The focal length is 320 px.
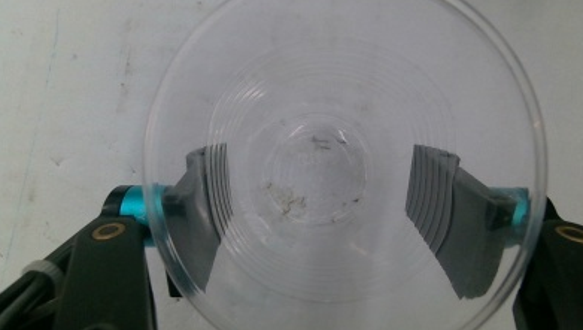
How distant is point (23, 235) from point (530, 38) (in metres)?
0.261

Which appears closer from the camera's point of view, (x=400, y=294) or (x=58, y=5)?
(x=400, y=294)

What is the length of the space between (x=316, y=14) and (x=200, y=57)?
0.201 feet

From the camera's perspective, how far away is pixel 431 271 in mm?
135

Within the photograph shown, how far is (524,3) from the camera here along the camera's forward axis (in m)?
0.161

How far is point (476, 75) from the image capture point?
152mm

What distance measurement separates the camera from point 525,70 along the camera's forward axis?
156 millimetres

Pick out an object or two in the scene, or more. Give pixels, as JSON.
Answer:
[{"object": "clear plastic cup", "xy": [318, 81]}]

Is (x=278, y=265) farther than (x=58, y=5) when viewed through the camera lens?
No

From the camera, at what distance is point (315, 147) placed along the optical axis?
148 mm

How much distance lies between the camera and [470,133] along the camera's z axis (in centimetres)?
14.6

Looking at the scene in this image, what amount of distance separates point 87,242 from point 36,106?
0.130m

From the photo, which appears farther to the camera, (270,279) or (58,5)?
(58,5)

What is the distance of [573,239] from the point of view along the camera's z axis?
0.068m

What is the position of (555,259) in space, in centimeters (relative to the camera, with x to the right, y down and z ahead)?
(5.1, 1.8, 6.2)

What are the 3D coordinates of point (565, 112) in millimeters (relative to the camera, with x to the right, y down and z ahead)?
(131, -25, 154)

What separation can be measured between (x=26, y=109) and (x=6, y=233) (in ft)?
0.195

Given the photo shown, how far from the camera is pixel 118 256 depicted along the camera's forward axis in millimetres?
64
